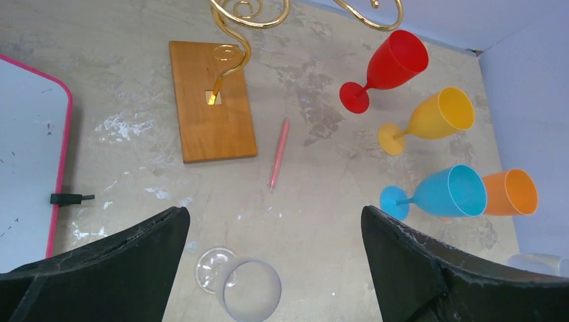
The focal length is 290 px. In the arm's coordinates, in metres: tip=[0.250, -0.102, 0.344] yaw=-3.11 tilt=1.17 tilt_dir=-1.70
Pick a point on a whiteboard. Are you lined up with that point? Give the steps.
Whiteboard: at (36, 100)
Spot straight below the gripper: (203, 241)
Error right in the image ≈ -0.223 m
Error up in the image ≈ 0.160 m
Image right, in the arm's axes = (cos(yaw), sin(yaw)) = (cos(-3.11), sin(-3.11)) = (-1.000, -0.032)
Image up, in the arm's axes = (-sin(yaw), cos(yaw)) = (0.032, -1.000)
Move = error right * image right + error up * image up = -0.223 * (-1.000, -0.032) + 0.160 * (0.032, -1.000) = (0.228, -0.153) m
Target = tip + move = (0.250, -0.102) + (0.228, -0.153) = (0.478, -0.255) m
Distance to move = sqrt(0.228^2 + (-0.153)^2) = 0.275 m
Lined up (within 0.02 m)? 0.275 >= 0.02, so no
